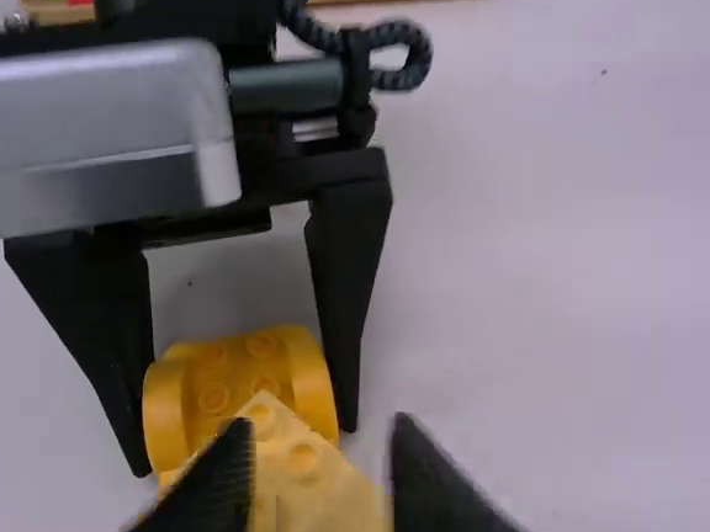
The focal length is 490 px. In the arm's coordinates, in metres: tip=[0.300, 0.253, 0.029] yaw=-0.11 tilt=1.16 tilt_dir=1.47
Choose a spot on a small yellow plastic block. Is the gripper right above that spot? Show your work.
Small yellow plastic block: at (201, 382)
Going straight down, the gripper lands at: (322, 479)
Error right in the image: about -0.038 m
Error up in the image: about 0.035 m
Image right, in the arm's axes = (cos(yaw), sin(yaw)) = (cos(-0.11), sin(-0.11)) = (0.994, -0.110)
Image up, in the arm's axes = (-sin(yaw), cos(yaw)) = (0.110, 0.994)
Move = error right * image right + error up * image up = -0.038 * (0.994, -0.110) + 0.035 * (0.110, 0.994) = (-0.034, 0.039) m
Target = tip + move = (0.300, 0.253) + (-0.034, 0.039) = (0.266, 0.292) m
Length of the move = sqrt((-0.034)^2 + 0.039^2) = 0.052 m
Lined up (within 0.02 m)? 0.052 >= 0.02, so no
